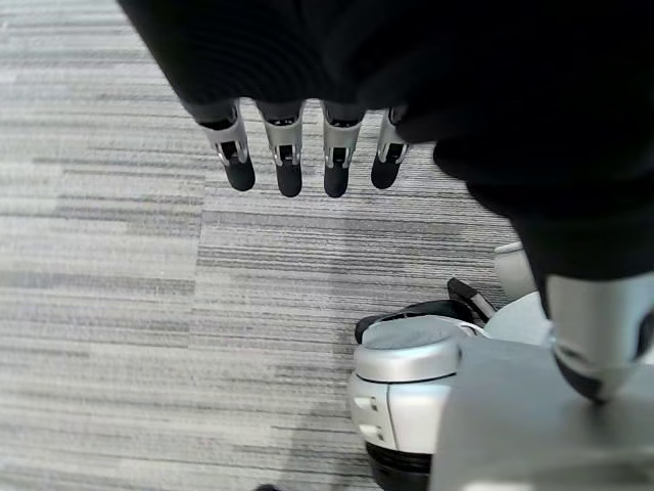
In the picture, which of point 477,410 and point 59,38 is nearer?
point 477,410

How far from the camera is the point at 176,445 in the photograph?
52.3 centimetres

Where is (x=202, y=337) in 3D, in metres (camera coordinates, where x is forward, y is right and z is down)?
(0.543, -0.220, 0.123)

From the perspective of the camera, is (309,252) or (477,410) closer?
(477,410)

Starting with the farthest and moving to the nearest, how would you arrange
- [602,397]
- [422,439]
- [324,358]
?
[324,358], [422,439], [602,397]

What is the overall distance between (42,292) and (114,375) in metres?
0.20

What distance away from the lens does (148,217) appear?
568 mm

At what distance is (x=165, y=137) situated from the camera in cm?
58.1

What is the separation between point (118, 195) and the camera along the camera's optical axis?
573 mm

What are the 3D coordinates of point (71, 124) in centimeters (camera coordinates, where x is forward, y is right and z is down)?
(58.8, -47.9, -25.5)

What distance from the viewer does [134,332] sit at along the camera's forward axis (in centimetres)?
54.8

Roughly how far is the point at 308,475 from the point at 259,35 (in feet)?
1.92

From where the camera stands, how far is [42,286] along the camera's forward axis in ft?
1.84

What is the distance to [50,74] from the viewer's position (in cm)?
60.0

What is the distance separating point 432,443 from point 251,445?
1.286 ft

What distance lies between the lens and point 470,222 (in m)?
0.55

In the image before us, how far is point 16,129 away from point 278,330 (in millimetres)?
615
